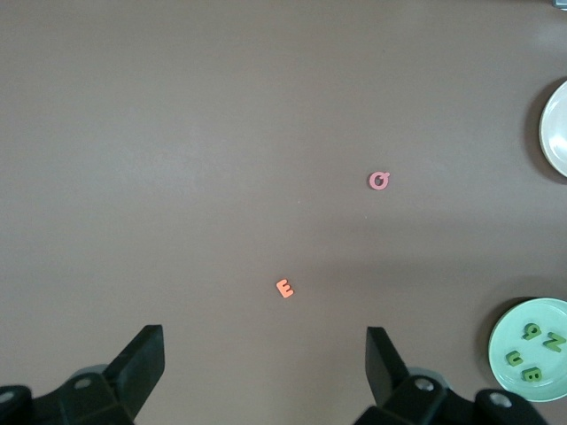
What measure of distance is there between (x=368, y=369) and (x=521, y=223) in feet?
2.11

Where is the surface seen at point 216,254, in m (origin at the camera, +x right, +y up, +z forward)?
(-0.129, -0.071, 0.635)

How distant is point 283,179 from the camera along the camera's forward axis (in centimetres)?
62.6

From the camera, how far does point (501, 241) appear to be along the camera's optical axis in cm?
64.1

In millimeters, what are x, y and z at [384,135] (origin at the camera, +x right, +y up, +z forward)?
(178, 148, 623)

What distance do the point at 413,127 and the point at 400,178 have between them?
96 mm

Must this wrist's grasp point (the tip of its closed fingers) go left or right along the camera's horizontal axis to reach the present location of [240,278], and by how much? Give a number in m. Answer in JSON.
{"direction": "left", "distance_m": 0.075}

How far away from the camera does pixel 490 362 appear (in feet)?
2.08

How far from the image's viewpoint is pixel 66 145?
616 millimetres

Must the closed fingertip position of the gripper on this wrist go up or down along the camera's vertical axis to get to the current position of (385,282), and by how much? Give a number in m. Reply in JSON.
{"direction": "down", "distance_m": 0.063}

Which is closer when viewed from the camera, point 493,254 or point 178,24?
point 178,24

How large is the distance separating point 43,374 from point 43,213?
0.31 meters

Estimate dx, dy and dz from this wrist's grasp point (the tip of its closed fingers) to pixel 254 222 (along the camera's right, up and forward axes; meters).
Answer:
(-0.048, 0.051, 0.467)

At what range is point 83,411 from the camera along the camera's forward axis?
0.294 ft

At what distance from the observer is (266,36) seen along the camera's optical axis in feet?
1.99

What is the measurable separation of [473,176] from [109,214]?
675 millimetres

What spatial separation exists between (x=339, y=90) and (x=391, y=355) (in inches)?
22.37

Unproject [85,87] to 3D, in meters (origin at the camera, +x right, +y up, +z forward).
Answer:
(-0.359, 0.231, 0.609)

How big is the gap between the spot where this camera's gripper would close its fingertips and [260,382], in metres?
0.56

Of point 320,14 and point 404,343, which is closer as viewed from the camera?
point 320,14

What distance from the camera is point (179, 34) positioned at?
0.60m

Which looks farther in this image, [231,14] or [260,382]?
[260,382]

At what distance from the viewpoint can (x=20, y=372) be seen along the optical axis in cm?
64.7

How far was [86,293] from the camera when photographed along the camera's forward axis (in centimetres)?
63.8

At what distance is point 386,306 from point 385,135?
1.044ft
